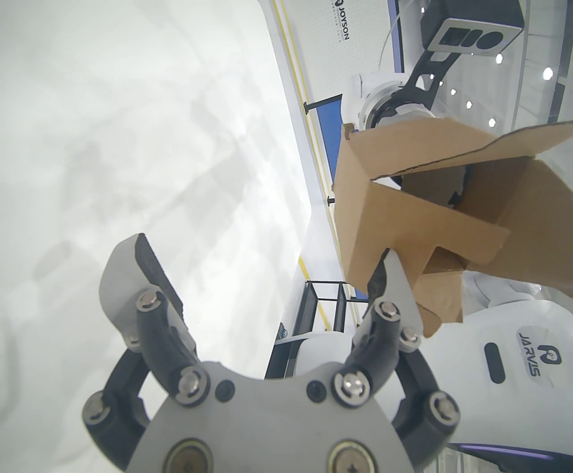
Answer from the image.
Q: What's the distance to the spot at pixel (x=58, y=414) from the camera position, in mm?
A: Roughly 131 millimeters from the viewpoint.
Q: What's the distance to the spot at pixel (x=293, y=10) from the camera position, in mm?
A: Roughly 2105 millimeters from the viewpoint.
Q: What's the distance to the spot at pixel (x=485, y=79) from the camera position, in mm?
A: Roughly 3943 millimeters from the viewpoint.
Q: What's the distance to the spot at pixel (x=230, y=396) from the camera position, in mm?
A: Roughly 57 millimeters from the viewpoint.
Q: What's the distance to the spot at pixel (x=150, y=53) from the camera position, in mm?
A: Roughly 215 millimeters from the viewpoint.
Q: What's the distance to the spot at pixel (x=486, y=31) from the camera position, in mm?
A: Roughly 132 millimeters from the viewpoint.
